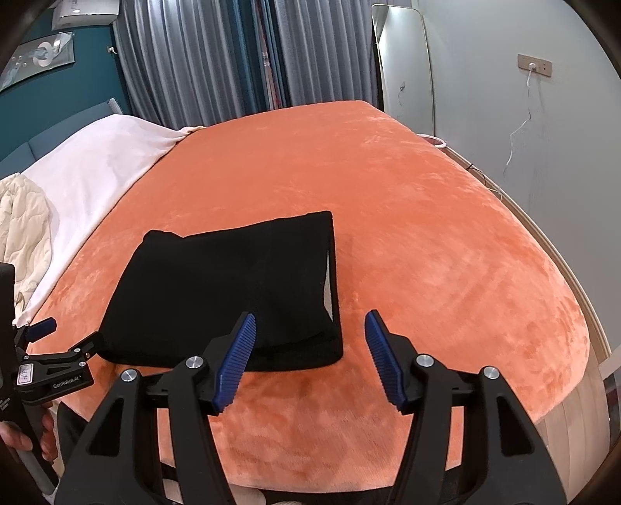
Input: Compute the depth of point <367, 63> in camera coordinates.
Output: 1539 millimeters
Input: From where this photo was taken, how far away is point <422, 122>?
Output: 1913 millimeters
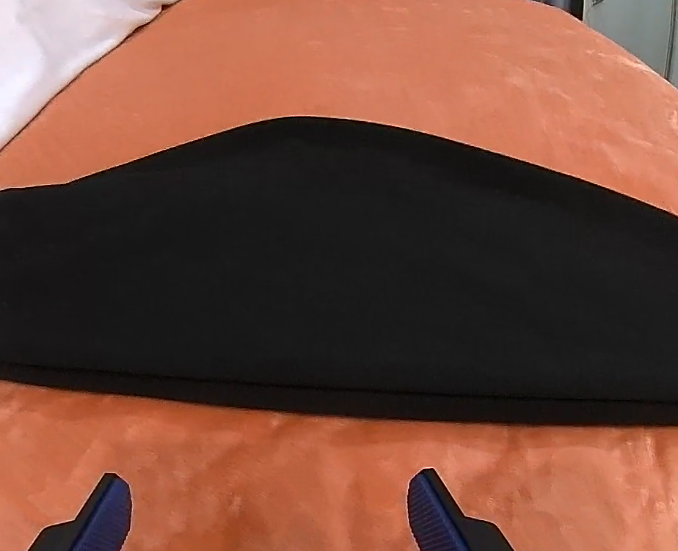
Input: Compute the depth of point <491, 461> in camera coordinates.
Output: 175 millimeters
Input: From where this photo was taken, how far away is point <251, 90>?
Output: 487 millimeters
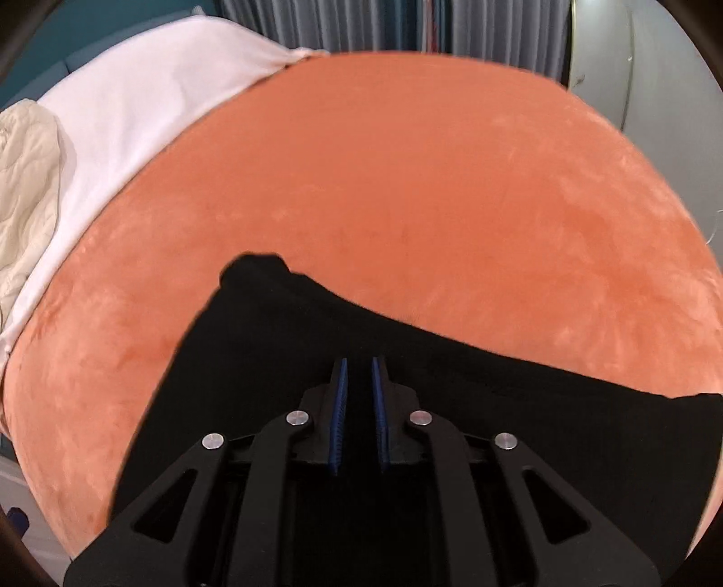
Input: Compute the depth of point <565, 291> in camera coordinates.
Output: 164 millimeters
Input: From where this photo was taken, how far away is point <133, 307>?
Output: 183 millimeters
